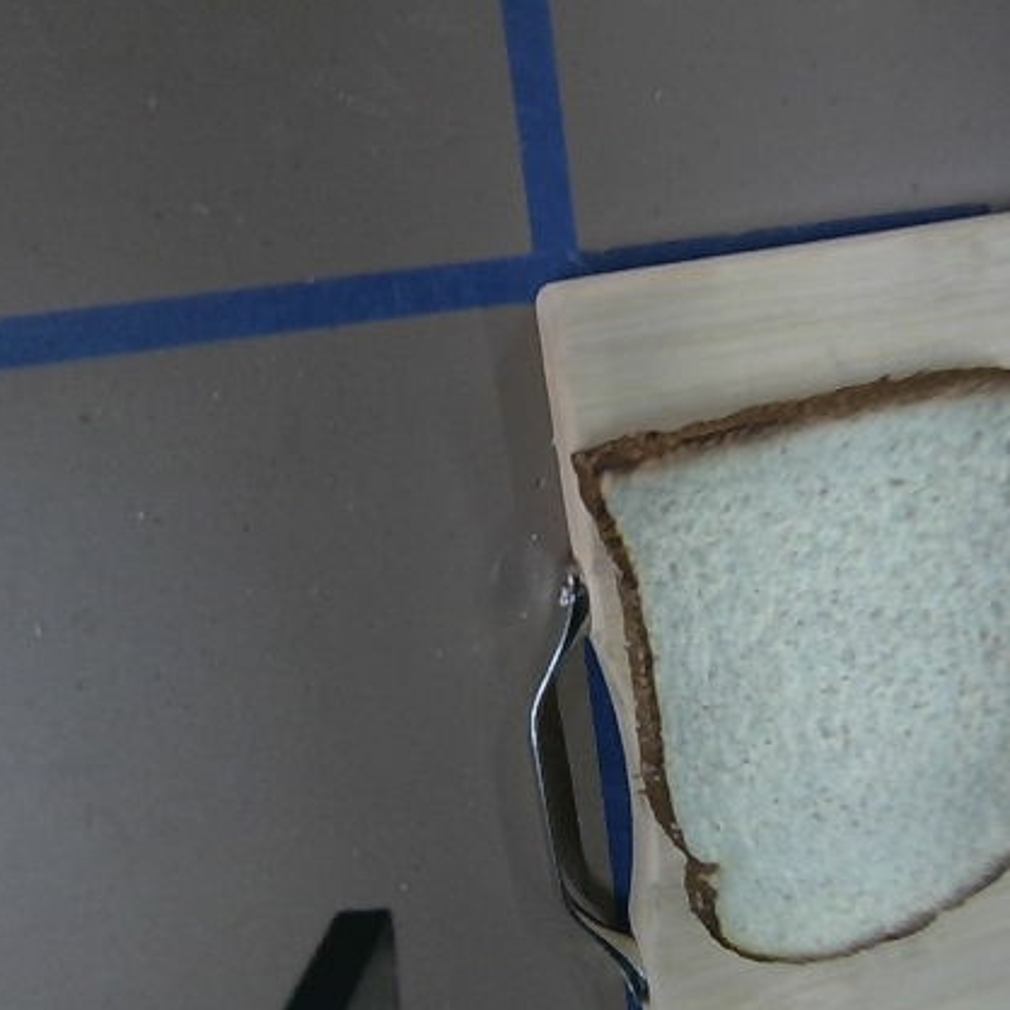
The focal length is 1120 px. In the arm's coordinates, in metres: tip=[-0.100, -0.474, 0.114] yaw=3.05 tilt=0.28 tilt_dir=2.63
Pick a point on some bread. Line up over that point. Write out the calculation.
Bread: at (834, 556)
Where the gripper would land: (561, 687)
Error right in the image ≈ 0.060 m
Error up in the image ≈ 0.033 m
Image right, in the arm's axes = (cos(yaw), sin(yaw)) = (cos(3.05), sin(3.05)) = (-0.996, 0.091)
Image up, in the arm's axes = (-sin(yaw), cos(yaw)) = (-0.091, -0.996)
Move = error right * image right + error up * image up = 0.060 * (-0.996, 0.091) + 0.033 * (-0.091, -0.996) = (-0.063, -0.027) m
New position = tip + move = (-0.100, -0.474) + (-0.063, -0.027) = (-0.163, -0.501) m
Length of the move = sqrt((-0.063)^2 + (-0.027)^2) = 0.069 m
Lined up to begin with (within 0.02 m)? 0.069 >= 0.02, so no
